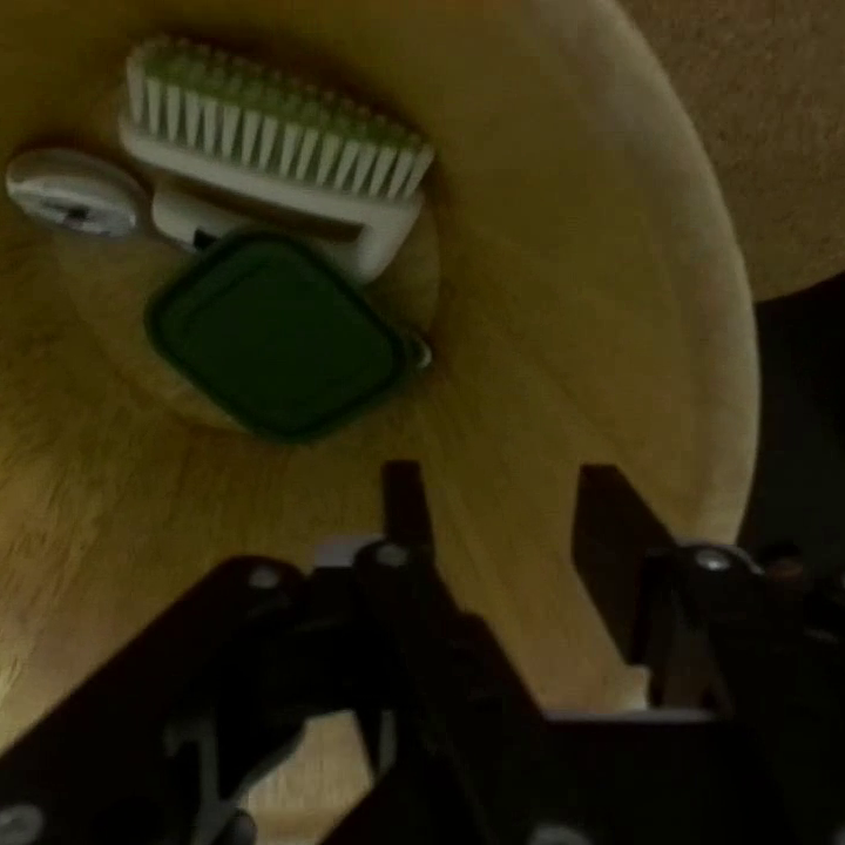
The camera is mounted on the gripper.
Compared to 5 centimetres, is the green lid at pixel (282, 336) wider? yes
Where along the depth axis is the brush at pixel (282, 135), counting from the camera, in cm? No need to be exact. 28 centimetres
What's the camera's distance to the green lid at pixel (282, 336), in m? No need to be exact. 0.34 metres
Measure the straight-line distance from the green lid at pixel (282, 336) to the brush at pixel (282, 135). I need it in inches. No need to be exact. 3 inches
